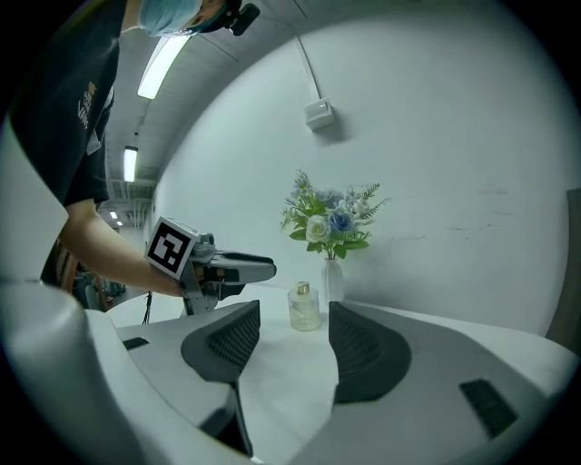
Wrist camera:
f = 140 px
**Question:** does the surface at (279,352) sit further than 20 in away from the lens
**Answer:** no

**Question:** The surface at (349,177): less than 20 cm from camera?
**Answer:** no

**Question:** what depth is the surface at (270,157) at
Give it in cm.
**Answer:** 50.3 cm

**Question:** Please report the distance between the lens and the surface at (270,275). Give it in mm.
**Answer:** 221 mm

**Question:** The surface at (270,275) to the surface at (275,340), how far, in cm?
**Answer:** 15.9 cm

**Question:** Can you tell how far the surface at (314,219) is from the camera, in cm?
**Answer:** 20.8 cm

